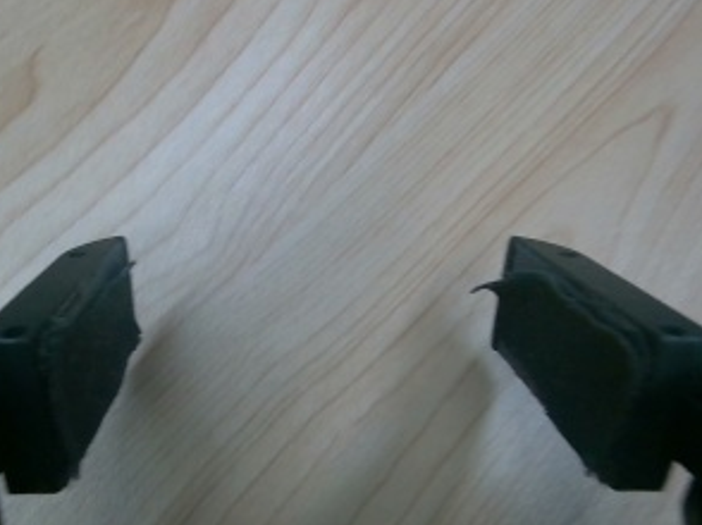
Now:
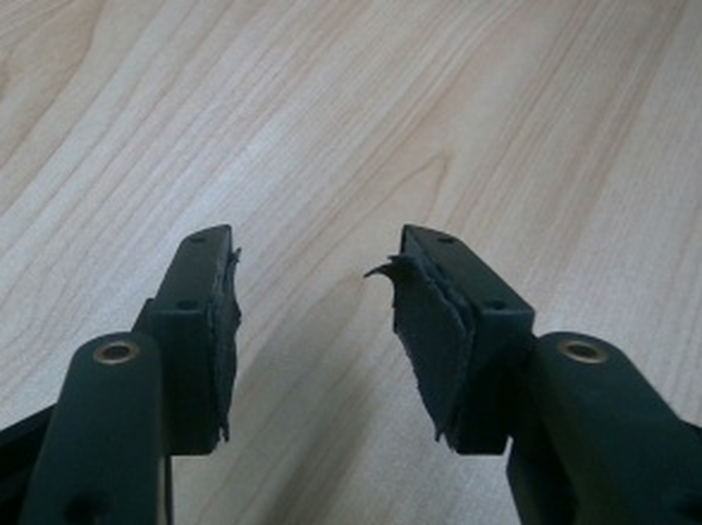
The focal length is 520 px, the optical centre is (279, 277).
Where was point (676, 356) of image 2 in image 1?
out of view
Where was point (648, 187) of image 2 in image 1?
out of view
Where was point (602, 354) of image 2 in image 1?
on the gripper
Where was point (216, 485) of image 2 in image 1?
[410, 435]
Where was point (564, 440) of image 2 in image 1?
on the gripper
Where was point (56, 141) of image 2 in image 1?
[234, 50]
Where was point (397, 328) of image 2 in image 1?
on the gripper
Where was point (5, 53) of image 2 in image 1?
out of view
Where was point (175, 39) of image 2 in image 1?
out of view
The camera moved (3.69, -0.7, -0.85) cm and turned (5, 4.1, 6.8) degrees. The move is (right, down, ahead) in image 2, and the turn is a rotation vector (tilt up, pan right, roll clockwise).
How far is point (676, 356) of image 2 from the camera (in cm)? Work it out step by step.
In image 1: out of view, so can't triangulate
Depth by eye ≈ 12.6 cm
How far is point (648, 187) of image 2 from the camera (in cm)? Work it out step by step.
In image 1: out of view, so can't triangulate
Depth by eye ≈ 15.0 cm
